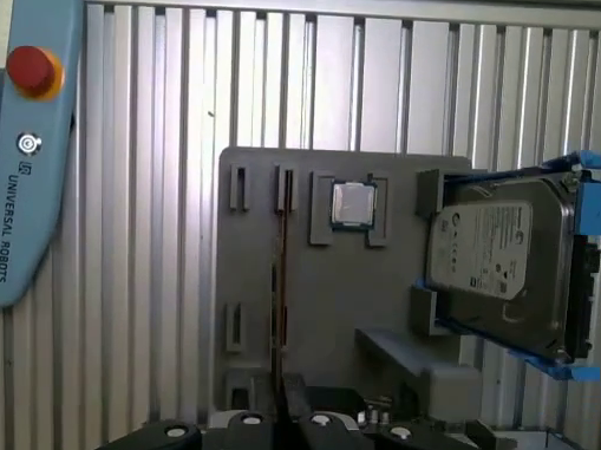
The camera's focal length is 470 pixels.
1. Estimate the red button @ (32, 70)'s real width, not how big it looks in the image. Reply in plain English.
Something like 0.039 metres.
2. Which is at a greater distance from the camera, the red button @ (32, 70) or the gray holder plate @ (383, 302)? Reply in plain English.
That would be the gray holder plate.
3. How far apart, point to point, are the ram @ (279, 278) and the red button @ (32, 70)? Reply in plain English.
I'd say 0.232 metres.
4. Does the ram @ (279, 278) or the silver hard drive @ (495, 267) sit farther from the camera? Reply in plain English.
It would be the ram.
